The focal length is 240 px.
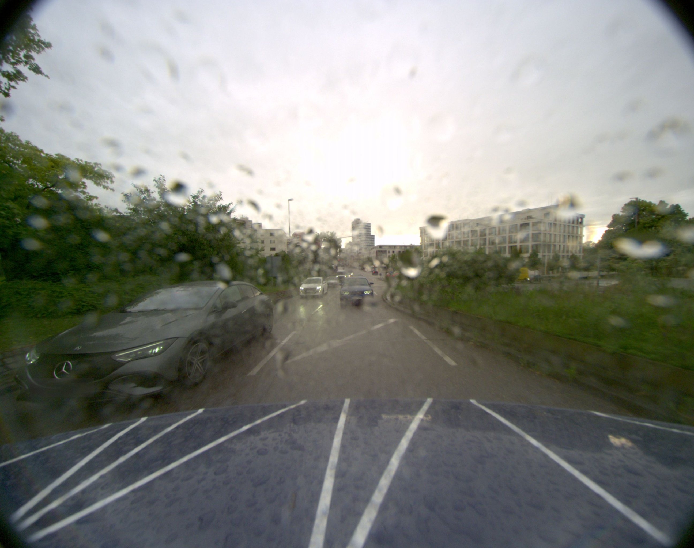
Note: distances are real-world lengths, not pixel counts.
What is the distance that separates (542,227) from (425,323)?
85.3 m

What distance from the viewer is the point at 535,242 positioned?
71.9 m

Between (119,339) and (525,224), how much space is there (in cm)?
9222

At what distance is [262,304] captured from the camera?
252 inches

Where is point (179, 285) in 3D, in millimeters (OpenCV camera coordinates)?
(-6999, 380, 10106)

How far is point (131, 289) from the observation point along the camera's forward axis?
8263mm

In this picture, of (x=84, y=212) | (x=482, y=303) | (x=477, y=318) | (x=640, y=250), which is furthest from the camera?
(x=640, y=250)

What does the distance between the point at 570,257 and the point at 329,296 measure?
8530 cm

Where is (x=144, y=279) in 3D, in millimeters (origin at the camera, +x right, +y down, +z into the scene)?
(-8567, 104, 10261)

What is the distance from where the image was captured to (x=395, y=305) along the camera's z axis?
10848mm

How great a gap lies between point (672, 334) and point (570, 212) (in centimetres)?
10477

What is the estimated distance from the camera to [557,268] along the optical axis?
76.9m

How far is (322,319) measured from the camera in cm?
913

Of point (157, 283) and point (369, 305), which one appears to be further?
point (369, 305)

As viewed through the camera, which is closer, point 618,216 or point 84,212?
point 84,212

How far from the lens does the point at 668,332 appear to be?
11.3 ft

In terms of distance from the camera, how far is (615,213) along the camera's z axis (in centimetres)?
3444

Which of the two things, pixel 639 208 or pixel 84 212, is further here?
pixel 639 208

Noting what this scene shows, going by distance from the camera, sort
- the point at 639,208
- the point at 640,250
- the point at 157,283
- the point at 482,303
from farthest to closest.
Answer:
the point at 639,208
the point at 640,250
the point at 157,283
the point at 482,303

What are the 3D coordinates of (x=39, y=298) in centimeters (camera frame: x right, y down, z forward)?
(-748, 53, 590)

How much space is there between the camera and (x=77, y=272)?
7178 millimetres

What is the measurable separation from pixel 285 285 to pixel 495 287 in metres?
17.8

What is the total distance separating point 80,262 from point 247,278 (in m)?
9.13
